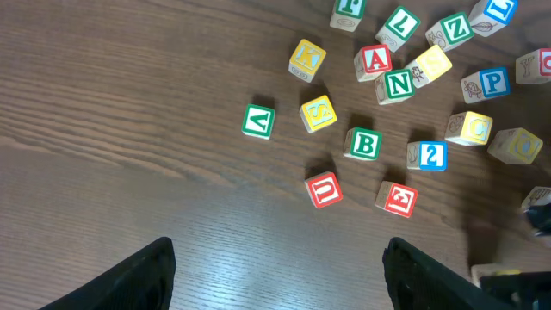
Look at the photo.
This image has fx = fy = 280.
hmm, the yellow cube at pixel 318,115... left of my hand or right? right
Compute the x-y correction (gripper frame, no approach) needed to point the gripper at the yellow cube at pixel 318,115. right: 4.4 centimeters, down: 2.0 centimeters
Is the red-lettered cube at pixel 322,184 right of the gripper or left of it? right
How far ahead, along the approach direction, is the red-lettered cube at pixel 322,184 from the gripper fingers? 17.9 centimeters
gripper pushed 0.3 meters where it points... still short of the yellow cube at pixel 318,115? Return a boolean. false
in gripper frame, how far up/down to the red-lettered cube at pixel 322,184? down: 8.5 centimeters
